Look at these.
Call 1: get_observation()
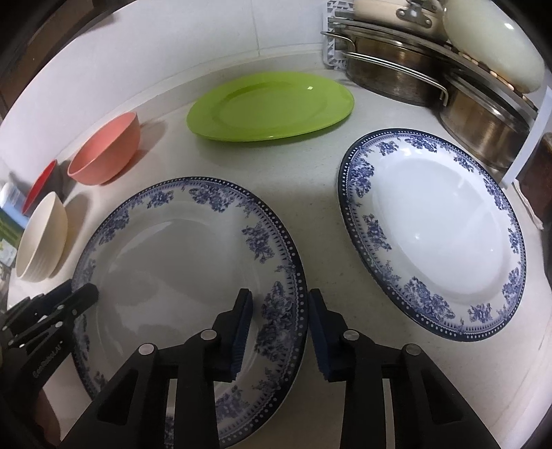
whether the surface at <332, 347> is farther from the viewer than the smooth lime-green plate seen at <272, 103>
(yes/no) No
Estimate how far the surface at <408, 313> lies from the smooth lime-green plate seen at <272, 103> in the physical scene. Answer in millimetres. I get 271mm.
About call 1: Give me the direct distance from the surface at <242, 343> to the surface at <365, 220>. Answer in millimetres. roughly 105mm
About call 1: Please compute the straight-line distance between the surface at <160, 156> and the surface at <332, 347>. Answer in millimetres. Around 256mm, point to point.
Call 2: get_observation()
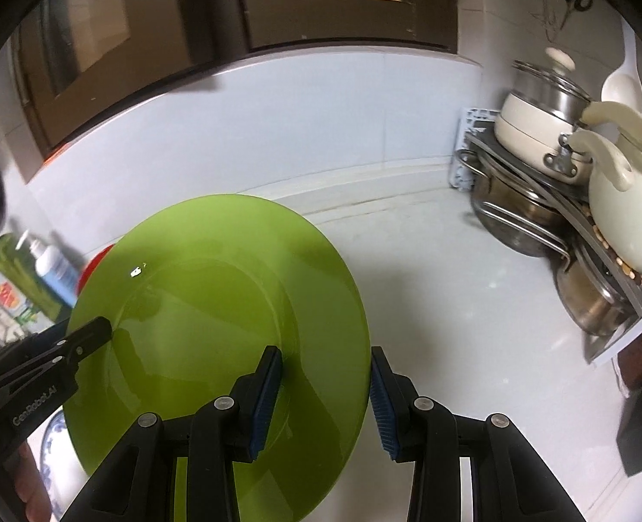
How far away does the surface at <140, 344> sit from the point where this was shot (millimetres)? 131mm, roughly.
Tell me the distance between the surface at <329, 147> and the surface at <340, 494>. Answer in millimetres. Close to 400mm.
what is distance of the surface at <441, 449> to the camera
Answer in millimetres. Estimated at 50mm.
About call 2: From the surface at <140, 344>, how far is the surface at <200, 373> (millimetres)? My estimate is 49mm.
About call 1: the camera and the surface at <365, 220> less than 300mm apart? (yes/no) Yes
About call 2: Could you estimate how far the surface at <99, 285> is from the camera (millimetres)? 142mm or so.
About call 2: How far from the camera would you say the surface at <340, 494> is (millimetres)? The depth is 158mm.
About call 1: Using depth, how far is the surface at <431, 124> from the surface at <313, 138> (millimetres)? Around 190mm, point to point.
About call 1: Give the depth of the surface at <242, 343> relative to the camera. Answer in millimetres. Close to 83mm.
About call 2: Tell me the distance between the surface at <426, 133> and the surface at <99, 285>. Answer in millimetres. approx 444mm
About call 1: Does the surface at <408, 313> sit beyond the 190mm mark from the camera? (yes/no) No
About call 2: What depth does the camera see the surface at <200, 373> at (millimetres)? The surface at <200, 373> sits about 121mm away.
